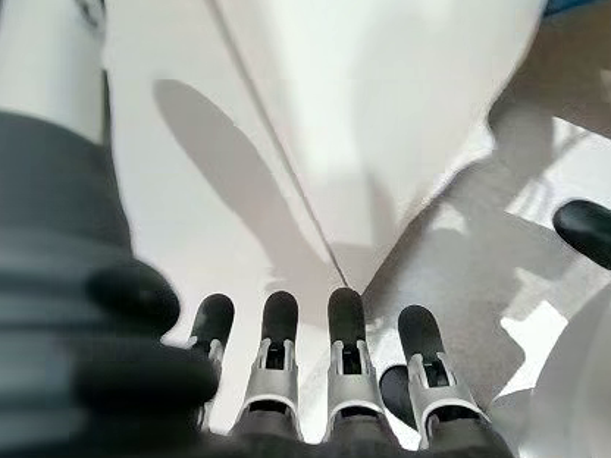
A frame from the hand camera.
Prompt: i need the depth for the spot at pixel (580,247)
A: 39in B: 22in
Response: B: 22in

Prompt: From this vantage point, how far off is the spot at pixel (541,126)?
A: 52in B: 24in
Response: B: 24in

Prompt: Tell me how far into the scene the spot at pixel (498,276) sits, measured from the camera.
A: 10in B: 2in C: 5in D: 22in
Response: D: 22in

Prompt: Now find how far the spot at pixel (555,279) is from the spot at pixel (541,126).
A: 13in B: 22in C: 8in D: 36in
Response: C: 8in

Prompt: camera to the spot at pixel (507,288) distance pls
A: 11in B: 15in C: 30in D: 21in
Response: D: 21in

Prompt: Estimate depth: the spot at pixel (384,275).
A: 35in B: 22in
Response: B: 22in

